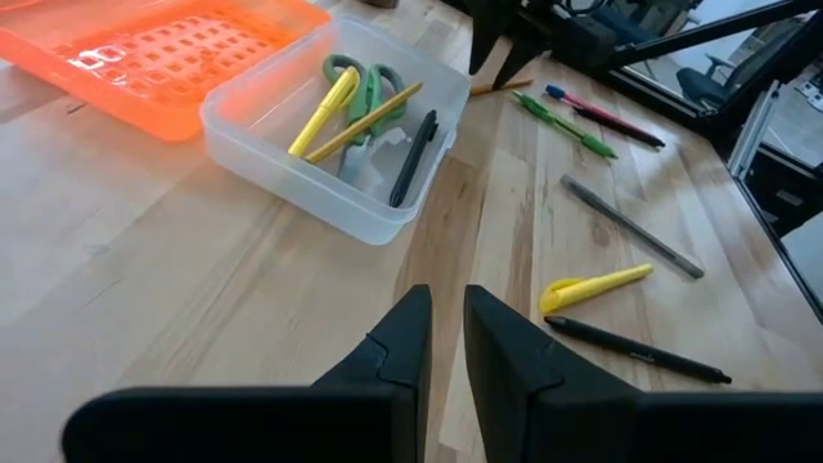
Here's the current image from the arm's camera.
Question: In the camera image, which side of the hand is the box at [337, 134] on: right or left?
[1] right
[2] left
Answer: 2

Question: Going from the yellow marker at [323, 111] to the black pen at [414, 158], what are the camera-frame left/right, up/down and forward/back distances?
[1] left 65 millimeters, down 31 millimeters, forward 19 millimeters
[2] right 65 millimeters, up 31 millimeters, forward 19 millimeters
[3] right 65 millimeters, down 31 millimeters, forward 19 millimeters
[4] left 65 millimeters, up 31 millimeters, forward 19 millimeters
Answer: 3

Question: Does the gripper undershoot the box at [337, 134] with its fingertips when it advances 90 millimeters in its pointing direction?
[1] No
[2] Yes
Answer: 2

